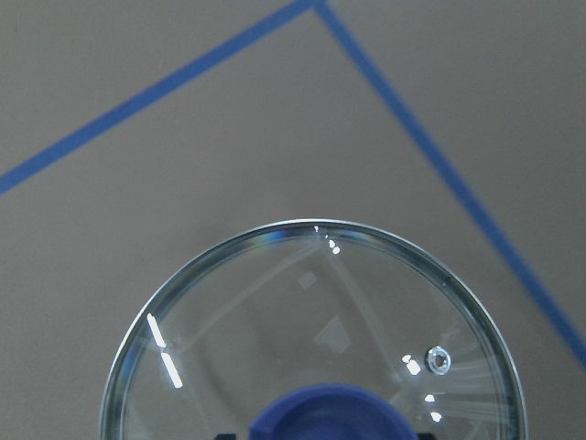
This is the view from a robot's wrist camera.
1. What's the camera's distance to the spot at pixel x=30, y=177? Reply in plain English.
25.4 cm from the camera.
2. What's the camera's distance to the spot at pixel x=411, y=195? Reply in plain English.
25.8 cm from the camera.
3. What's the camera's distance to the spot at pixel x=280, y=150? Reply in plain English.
25.9 cm from the camera.
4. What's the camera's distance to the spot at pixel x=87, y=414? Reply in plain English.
23.9 cm from the camera.
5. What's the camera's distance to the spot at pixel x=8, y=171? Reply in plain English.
25.4 cm from the camera.
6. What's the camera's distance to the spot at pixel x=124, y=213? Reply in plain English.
25.3 cm from the camera.
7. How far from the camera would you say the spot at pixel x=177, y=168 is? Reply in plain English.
Estimated at 25.7 cm.
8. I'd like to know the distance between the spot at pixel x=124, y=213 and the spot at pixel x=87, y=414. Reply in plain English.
Just about 11.6 cm.
